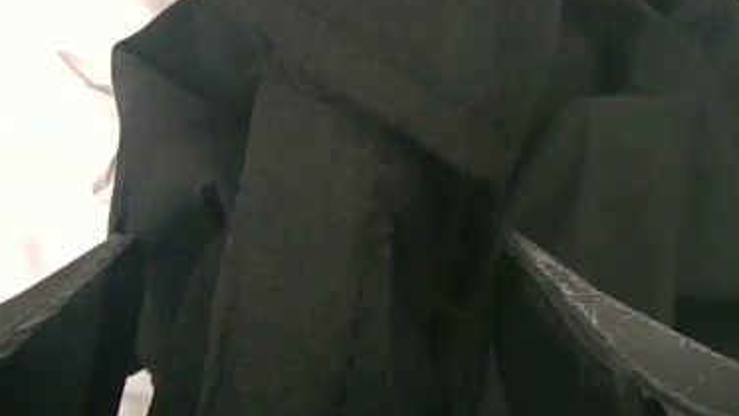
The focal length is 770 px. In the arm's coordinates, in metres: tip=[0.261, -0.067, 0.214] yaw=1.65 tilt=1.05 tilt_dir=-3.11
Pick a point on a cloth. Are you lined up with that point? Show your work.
Cloth: pixel (367, 96)
Where the gripper would land if lowered vertically: (314, 252)
Offset right in the picture ≈ 0.004 m
Offset up in the picture ≈ 0.017 m
Picture right, in the arm's axes = (cos(yaw), sin(yaw)) = (cos(1.65), sin(1.65)) = (-0.079, 0.997)
Picture up, in the arm's axes = (-sin(yaw), cos(yaw)) = (-0.997, -0.079)
Move = offset right × picture right + offset up × picture up = 0.004 × (-0.079, 0.997) + 0.017 × (-0.997, -0.079) = (-0.017, 0.003) m
Goal = tip + move = (0.261, -0.067) + (-0.017, 0.003) = (0.244, -0.064) m
Length of the move = √((-0.017)² + 0.003²) = 0.017 m
Lined up (within 0.02 m)? 0.017 < 0.02, so yes
